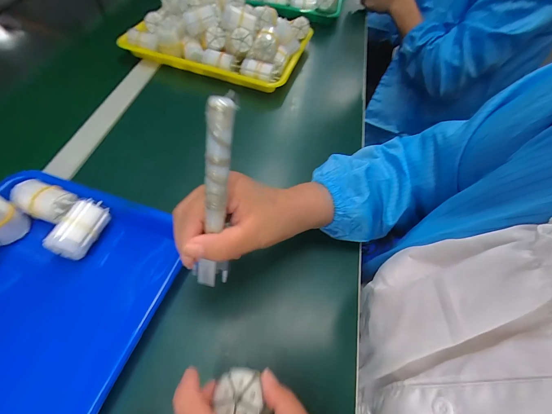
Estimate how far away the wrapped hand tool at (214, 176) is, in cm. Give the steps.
Edges: (221, 95), (210, 287)
Physical span parallel to the image plane ≈ 14.2 cm
Apparent span = √((221 − 210)² + (287 − 95)²) = 192 px
Focal length ≈ 280 px
Distance from the camera = focal length × physical span ÷ apparent span = 280 × 14.2 ÷ 192 = 20.7 cm
